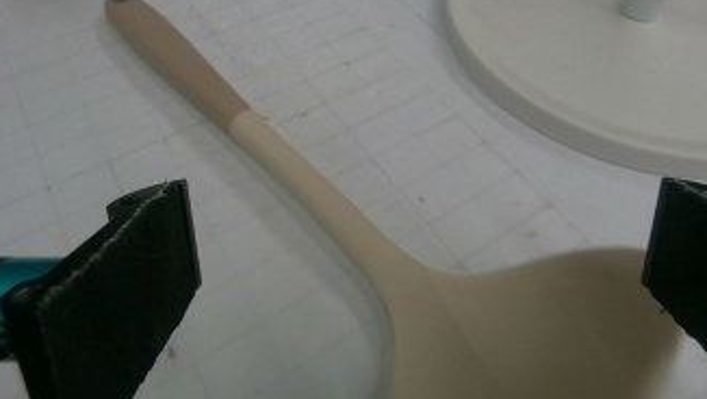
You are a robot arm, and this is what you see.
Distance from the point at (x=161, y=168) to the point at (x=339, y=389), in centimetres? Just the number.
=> 11.5
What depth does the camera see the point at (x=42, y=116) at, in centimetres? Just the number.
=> 21.5
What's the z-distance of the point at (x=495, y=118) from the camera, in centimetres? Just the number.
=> 21.4
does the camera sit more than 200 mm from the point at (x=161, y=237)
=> No
